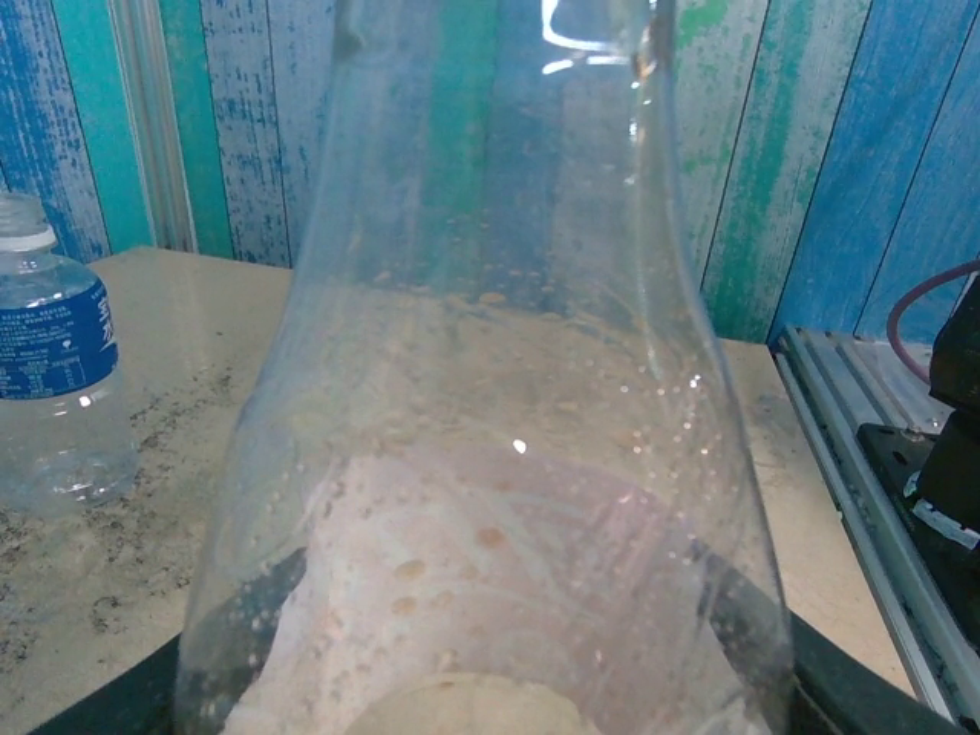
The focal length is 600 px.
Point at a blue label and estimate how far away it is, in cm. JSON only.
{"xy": [58, 348], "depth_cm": 27.5}
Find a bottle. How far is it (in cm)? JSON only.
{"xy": [66, 432], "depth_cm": 29.5}
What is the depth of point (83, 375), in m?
0.289
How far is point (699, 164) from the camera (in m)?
0.583
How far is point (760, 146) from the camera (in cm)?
56.5
